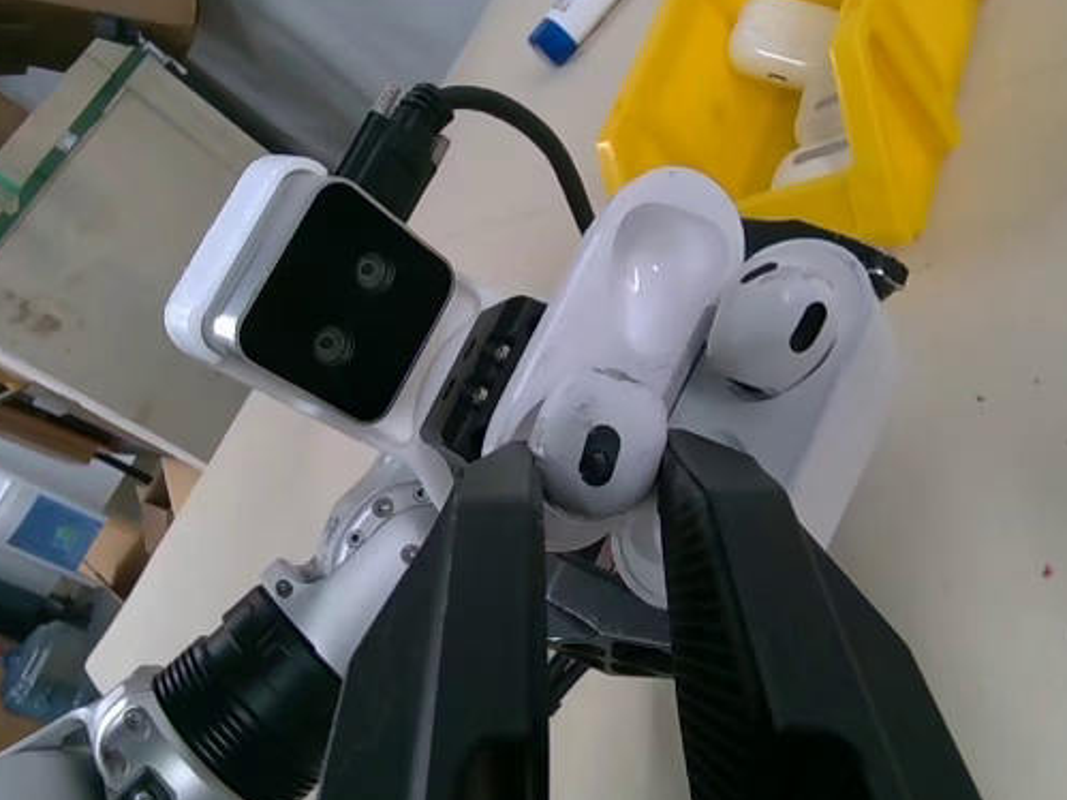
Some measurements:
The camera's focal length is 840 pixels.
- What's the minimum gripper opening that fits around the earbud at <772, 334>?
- Approximately 1.6 cm.
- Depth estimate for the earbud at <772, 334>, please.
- Approximately 11.7 cm.
